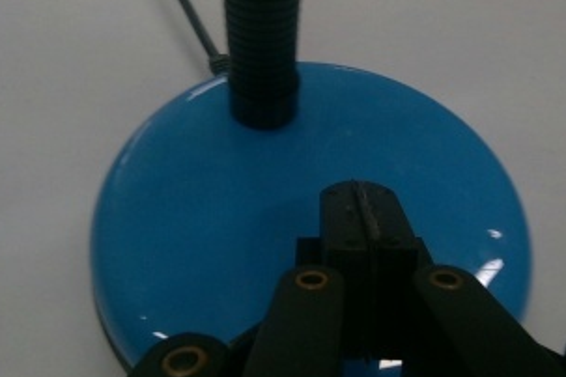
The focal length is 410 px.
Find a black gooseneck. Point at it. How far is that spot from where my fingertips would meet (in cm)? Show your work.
Where the fingertips would meet: at (348, 218), depth ≈ 11.2 cm
Black gooseneck: at (262, 51), depth ≈ 11.8 cm
Forward = object depth − fingertip depth = 11.8 − 11.2 = 0.6 cm
Right of the fingertips ≈ -2.4 cm
Down from the fingertips ≈ -4.8 cm
Distance = √(forward² + right² + down²) = √(0.6² + (-2.4)² + (-4.8)²) = 5.4 cm
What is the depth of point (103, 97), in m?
0.18
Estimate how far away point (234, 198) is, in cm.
12.1
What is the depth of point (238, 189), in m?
0.12
